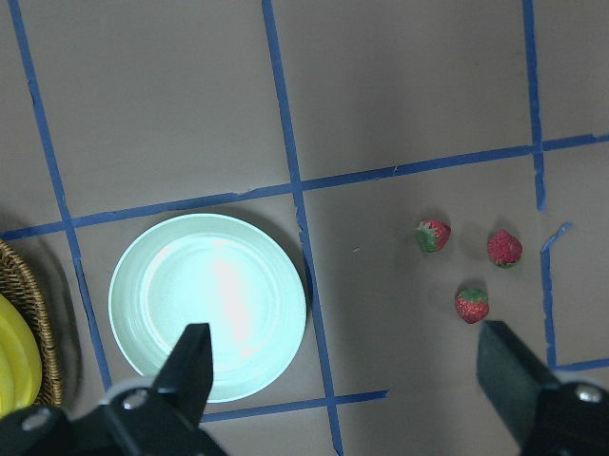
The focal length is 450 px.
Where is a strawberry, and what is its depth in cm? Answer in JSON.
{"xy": [470, 301], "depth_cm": 43.6}
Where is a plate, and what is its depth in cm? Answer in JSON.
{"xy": [200, 268], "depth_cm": 45.6}
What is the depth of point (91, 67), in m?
0.427
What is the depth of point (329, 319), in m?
0.469
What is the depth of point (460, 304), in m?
0.444
